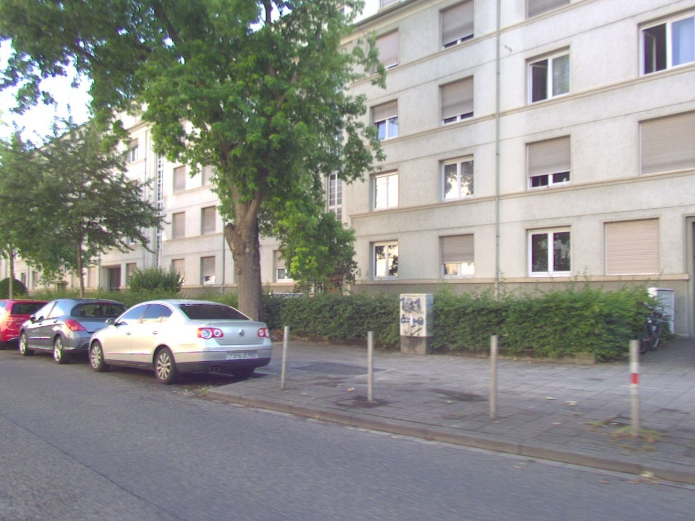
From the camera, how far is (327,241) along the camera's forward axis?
16372mm

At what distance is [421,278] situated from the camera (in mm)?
21601

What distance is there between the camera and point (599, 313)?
987cm

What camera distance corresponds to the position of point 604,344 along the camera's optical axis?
9.89 metres

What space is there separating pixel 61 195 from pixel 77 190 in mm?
887

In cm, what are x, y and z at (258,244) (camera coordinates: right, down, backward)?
(-265, -46, -1591)

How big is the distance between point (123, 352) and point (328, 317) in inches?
236

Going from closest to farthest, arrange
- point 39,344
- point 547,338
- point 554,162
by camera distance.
1. point 547,338
2. point 39,344
3. point 554,162

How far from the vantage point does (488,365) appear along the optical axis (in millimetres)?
10347

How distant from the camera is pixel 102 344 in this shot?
10.6m

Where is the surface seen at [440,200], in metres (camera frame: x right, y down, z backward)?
(3.76, -2.34, -21.38)

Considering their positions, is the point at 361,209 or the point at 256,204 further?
the point at 361,209

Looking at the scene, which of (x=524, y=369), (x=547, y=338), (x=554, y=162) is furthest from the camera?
(x=554, y=162)

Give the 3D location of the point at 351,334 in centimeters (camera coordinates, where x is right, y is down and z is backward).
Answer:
(12, 192, -1415)

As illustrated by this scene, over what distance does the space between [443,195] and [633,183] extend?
281 inches

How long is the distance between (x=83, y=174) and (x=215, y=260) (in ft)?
33.7

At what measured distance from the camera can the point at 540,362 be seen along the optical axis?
1044 cm

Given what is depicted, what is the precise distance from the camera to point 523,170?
18.8m

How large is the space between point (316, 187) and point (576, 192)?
8622mm

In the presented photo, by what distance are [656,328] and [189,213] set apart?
28.8m

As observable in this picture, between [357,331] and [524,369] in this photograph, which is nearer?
[524,369]

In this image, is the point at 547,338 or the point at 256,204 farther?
the point at 256,204

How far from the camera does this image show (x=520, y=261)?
18.7 m
